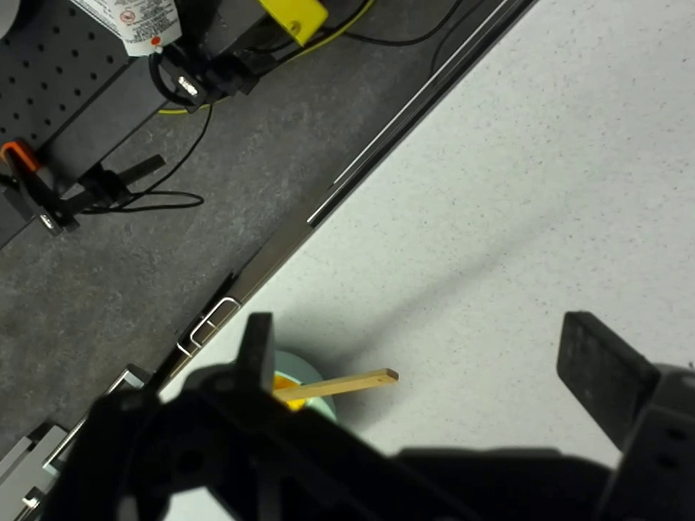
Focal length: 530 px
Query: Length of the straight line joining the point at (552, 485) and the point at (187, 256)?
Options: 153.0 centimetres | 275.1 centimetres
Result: 153.0 centimetres
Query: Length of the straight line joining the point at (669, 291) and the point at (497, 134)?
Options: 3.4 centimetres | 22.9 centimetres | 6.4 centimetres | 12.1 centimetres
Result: 22.9 centimetres
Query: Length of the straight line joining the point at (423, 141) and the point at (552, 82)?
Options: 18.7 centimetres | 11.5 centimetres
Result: 11.5 centimetres
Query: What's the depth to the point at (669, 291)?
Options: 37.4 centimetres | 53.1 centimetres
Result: 53.1 centimetres
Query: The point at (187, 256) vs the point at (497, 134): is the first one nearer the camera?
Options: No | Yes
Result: No
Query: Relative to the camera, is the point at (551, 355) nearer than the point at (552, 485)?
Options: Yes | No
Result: No
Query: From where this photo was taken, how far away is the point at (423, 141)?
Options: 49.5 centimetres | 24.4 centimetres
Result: 49.5 centimetres
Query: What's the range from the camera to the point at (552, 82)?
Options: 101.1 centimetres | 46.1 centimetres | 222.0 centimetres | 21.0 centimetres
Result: 46.1 centimetres
